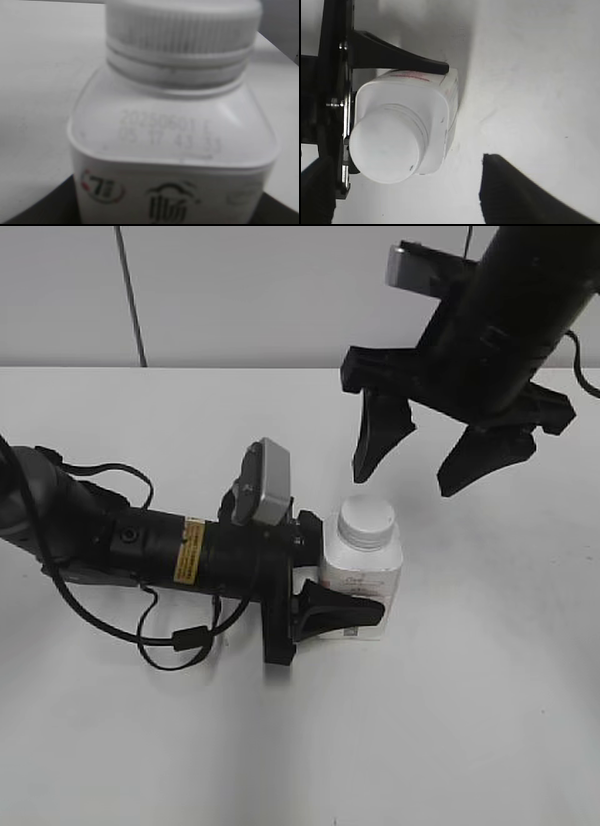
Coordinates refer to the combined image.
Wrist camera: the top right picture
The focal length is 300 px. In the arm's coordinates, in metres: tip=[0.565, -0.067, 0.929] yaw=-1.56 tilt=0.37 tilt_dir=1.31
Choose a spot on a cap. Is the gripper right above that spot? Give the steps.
Cap: pixel (387, 143)
Spot straight below the gripper: (442, 127)
Gap right in the image ~ -0.022 m
Gap up in the image ~ -0.002 m
Image right, in the arm's axes = (cos(yaw), sin(yaw)) = (cos(-1.56), sin(-1.56)) = (0.011, -1.000)
Image up, in the arm's axes = (-sin(yaw), cos(yaw)) = (1.000, 0.011)
Move = gap right * image right + gap up * image up = -0.022 * (0.011, -1.000) + (-0.002) * (1.000, 0.011) = (-0.002, 0.022) m
New position = tip + move = (0.565, -0.067) + (-0.002, 0.022) = (0.563, -0.045) m
Length of the move = sqrt((-0.002)**2 + 0.022**2) = 0.022 m
Lined up (within 0.02 m)? 0.022 >= 0.02, so no
